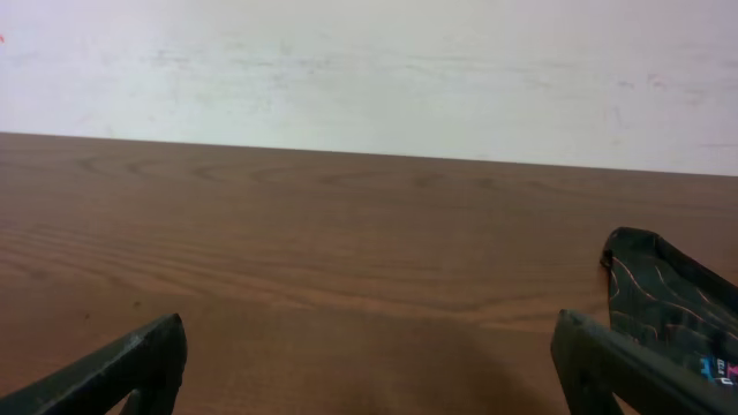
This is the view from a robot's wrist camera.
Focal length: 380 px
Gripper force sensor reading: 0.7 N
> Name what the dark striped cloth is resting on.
On a brown wooden surface.
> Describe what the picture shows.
Two dark gripper fingers reach over a brown wood-grain surface with a dark striped cloth at the right and a whitish surface behind.
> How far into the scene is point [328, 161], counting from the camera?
583 mm
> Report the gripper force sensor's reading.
The gripper force sensor reads 0.7 N.
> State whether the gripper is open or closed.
The gripper is open.
